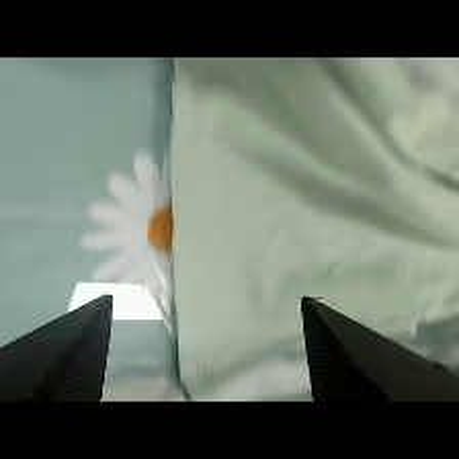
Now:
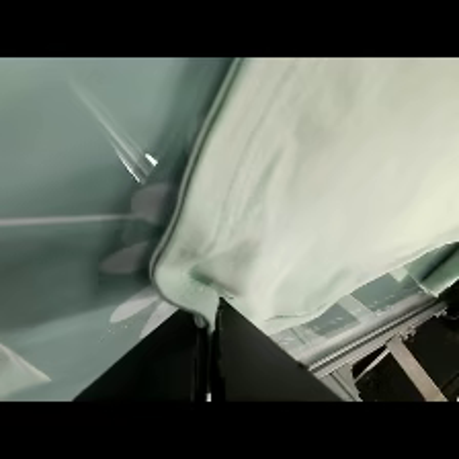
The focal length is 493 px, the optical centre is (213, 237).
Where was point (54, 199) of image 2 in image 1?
[30, 197]
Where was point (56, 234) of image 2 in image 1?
[33, 215]
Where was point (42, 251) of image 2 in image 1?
[28, 223]
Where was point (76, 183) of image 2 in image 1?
[38, 190]
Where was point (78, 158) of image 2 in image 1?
[37, 179]
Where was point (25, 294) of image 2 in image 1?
[23, 246]
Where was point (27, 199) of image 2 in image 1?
[19, 196]
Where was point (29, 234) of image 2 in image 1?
[21, 213]
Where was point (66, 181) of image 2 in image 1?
[34, 189]
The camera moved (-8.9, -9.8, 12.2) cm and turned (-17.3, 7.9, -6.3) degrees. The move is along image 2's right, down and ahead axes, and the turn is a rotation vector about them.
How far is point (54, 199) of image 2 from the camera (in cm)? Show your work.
Match in image 1: (30, 197)
Lens distortion: small
With the camera's turn undone = (30, 197) rotated by (17.3, -7.9, 6.3) degrees = (-57, 2)
Disparity in y = 2 - 199 = -197 px
Pixels from centre = 2 - 237 = -235 px
Depth = (focal length * move down - pixels from centre * move ahead) / disparity = (493 * (-9.8) - (-235) * 12.2) / (-197) = (-4831.4 - (-2867)) / (-197) = -1964.4 / (-197) = 10.0 cm
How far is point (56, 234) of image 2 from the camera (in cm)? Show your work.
Match in image 1: (33, 215)
Lens distortion: small
With the camera's turn undone = (33, 215) rotated by (17.3, -7.9, 6.3) degrees = (-52, 25)
Disparity in y = 25 - 234 = -209 px
Pixels from centre = 25 - 237 = -212 px
Depth = (focal length * move down - pixels from centre * move ahead) / disparity = (493 * (-9.8) - (-212) * 12.2) / (-209) = (-4831.4 - (-2586.4)) / (-209) = -2245 / (-209) = 10.7 cm
